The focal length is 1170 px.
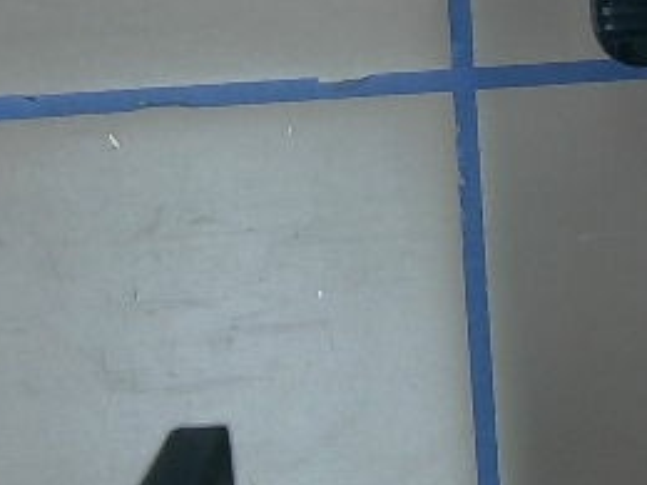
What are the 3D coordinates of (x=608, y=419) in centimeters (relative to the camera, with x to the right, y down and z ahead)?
(12.7, 8.0, 51.7)

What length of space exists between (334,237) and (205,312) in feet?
0.217

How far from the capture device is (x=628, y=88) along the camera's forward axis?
19.47 inches

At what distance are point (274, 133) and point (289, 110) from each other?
1.2 cm

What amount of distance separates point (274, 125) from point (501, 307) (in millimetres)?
128

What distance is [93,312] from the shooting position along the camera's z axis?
21.09 inches

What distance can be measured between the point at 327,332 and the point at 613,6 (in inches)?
10.95

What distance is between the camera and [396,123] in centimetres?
50.8

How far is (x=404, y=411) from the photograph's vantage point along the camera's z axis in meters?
0.526

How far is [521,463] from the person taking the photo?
1.719 ft

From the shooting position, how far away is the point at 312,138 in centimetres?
51.3

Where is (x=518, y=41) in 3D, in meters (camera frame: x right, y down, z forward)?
(0.084, -0.088, 0.497)

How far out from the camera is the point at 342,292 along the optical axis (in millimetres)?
522

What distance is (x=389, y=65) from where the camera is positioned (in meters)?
0.505

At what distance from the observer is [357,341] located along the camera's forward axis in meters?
0.524

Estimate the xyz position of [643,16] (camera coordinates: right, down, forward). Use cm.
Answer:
(7.7, -5.5, 27.2)
